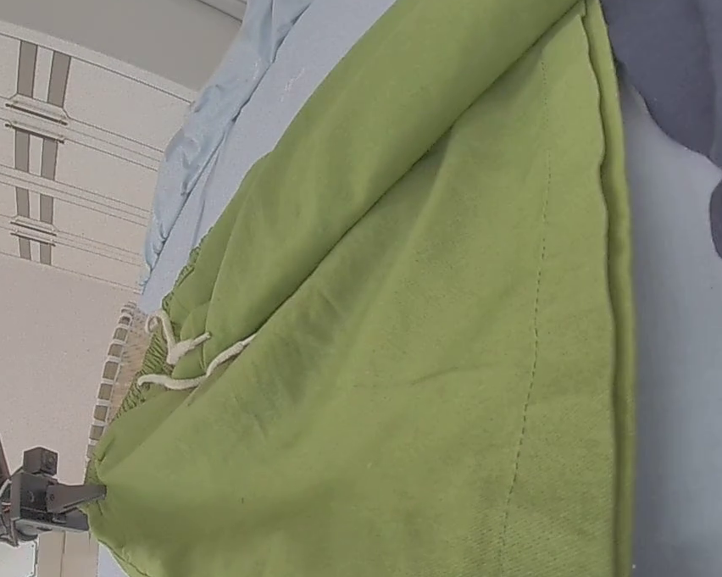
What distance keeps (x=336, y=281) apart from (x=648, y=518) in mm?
151

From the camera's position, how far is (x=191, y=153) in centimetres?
96.4

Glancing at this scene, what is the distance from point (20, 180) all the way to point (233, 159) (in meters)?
1.69

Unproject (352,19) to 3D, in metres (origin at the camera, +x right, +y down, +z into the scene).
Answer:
(-0.011, -0.256, 0.399)

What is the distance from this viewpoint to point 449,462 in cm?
10.8

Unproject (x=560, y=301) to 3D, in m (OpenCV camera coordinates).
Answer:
(0.047, 0.002, 0.099)

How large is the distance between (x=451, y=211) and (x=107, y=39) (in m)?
1.62

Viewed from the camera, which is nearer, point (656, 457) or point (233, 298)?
point (656, 457)

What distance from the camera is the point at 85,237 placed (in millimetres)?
2081

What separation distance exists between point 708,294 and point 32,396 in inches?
119.65

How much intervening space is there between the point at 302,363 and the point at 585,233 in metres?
0.14

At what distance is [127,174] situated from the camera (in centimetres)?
173.0

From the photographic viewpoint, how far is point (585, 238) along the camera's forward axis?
100 millimetres

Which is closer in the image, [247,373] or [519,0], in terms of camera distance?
[519,0]

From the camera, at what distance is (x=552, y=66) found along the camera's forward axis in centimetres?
13.4

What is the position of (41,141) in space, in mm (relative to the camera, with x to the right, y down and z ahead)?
(-1223, -622, 1520)

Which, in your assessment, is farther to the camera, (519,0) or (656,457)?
(519,0)

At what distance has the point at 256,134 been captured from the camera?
1.828 ft

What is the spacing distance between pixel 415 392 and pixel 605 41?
0.406ft

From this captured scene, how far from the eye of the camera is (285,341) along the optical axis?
0.670 feet

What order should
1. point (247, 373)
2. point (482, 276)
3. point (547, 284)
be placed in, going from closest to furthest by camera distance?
point (547, 284) < point (482, 276) < point (247, 373)

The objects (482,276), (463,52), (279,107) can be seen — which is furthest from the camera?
(279,107)

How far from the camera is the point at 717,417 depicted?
0.07 meters
